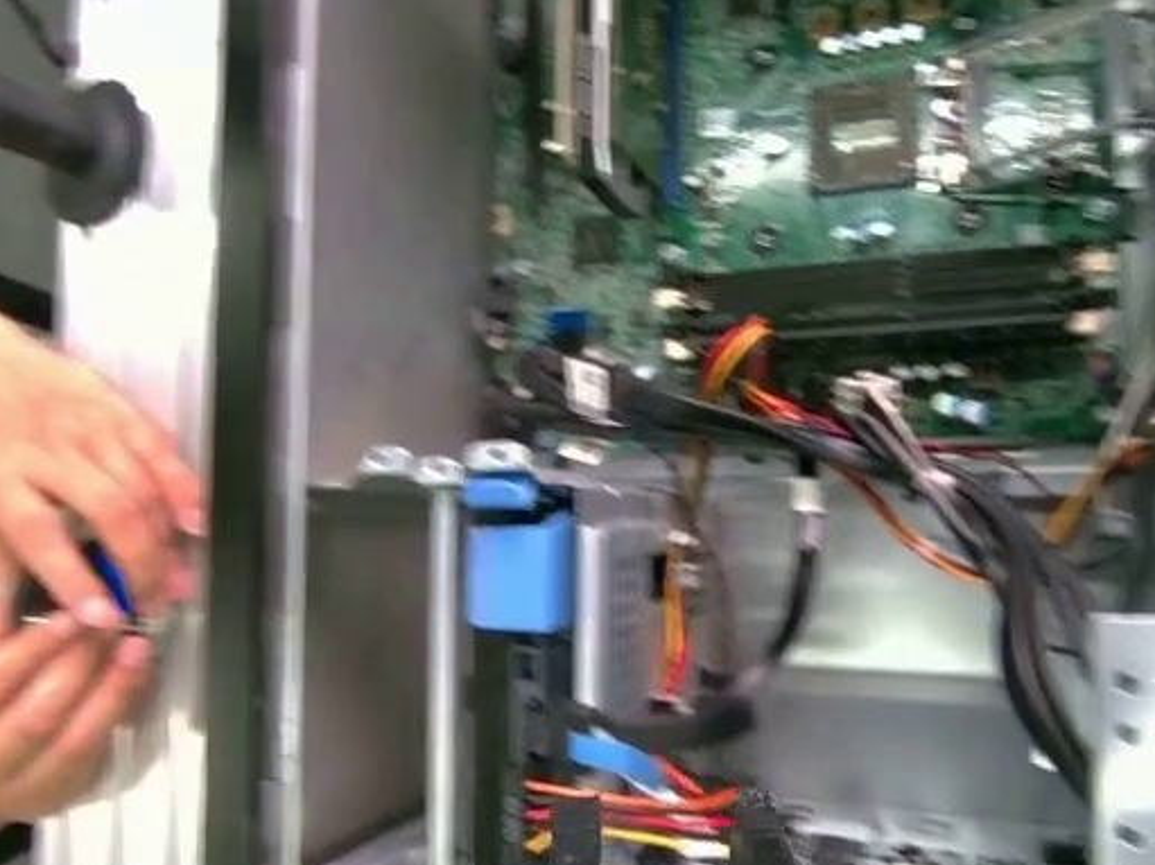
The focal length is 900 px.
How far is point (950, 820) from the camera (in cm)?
33.6
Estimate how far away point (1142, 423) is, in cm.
29.5
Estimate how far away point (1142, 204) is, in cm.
31.6
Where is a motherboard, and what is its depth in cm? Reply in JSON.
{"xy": [841, 132], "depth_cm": 34.4}
